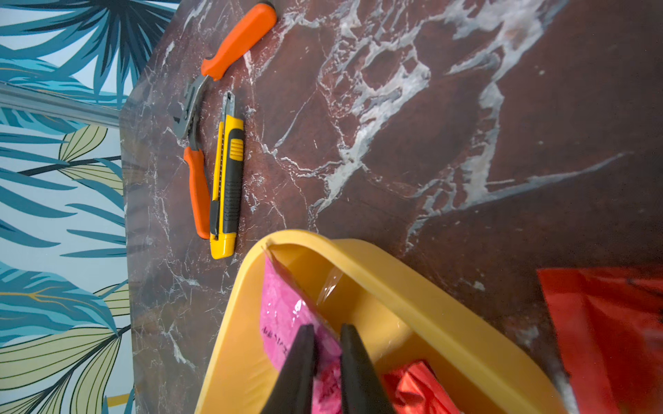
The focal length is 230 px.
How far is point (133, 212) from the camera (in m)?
0.460
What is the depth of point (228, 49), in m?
0.227
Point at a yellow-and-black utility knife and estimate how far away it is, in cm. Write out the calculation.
Location: (229, 167)
Edges: (213, 174), (242, 177)
Apparent size = sqrt((242 - 213)^2 + (177 - 174)^2) = 29 px
Actual size ≈ 3.1 cm
Distance from the camera = focal length * actual size / apparent size = 230 * 3.1 / 29 = 24.6 cm
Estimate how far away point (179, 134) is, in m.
0.300
